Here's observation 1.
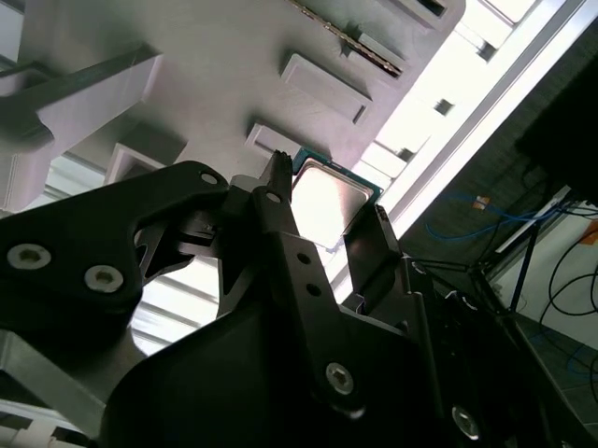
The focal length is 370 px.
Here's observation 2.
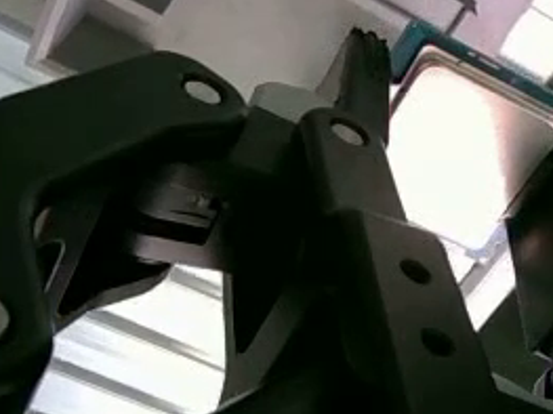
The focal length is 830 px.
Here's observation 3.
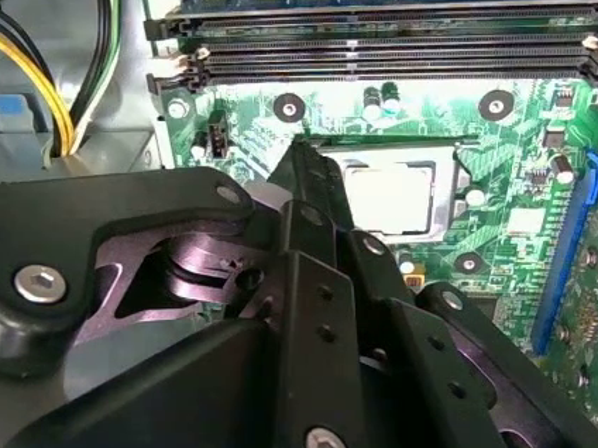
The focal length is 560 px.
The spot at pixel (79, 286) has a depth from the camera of 7.2 centimeters.
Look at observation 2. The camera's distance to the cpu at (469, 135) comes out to 14.5 centimeters.
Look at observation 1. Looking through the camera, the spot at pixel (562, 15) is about 21.6 centimeters away.
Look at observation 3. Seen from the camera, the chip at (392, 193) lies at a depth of 22.5 centimeters.
